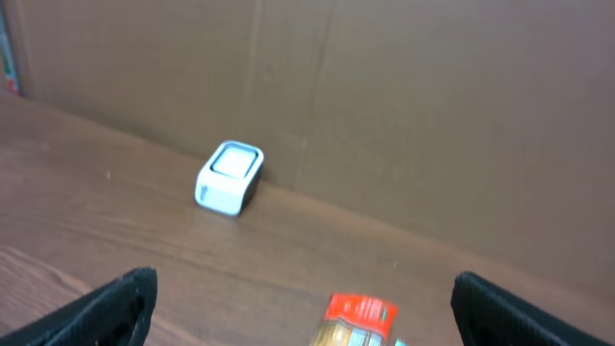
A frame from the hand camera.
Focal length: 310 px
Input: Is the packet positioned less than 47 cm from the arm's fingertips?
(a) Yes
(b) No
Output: (a) Yes
